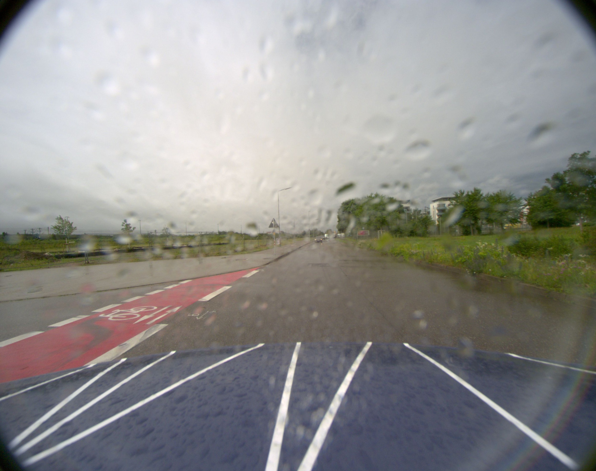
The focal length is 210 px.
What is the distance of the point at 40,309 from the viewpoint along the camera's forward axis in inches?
214

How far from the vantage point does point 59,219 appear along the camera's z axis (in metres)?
33.6

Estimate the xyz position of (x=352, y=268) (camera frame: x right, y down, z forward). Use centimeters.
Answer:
(250, 147, 989)

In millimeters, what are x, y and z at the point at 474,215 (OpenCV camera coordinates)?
(31722, -4097, 37811)

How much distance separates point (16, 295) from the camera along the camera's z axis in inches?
276

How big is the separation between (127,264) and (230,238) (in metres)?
7.83

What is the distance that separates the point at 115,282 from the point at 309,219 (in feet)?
175

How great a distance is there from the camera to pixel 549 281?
4920 mm

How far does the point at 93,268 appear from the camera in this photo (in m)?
12.4

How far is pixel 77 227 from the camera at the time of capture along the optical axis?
3453 cm

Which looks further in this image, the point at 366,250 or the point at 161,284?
the point at 366,250

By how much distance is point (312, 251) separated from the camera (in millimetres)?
21241

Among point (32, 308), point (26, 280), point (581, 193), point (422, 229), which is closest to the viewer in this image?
point (32, 308)

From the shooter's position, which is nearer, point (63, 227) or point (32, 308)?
point (32, 308)

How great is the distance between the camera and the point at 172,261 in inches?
600

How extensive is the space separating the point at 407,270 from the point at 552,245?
551 cm

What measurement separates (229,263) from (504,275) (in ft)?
39.1

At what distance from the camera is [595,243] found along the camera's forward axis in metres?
5.82

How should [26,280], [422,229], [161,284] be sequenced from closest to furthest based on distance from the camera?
[161,284]
[26,280]
[422,229]

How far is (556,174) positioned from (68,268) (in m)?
45.1

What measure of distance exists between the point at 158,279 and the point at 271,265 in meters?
5.45

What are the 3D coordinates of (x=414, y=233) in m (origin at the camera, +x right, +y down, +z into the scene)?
(18.15, -0.76, 32.86)
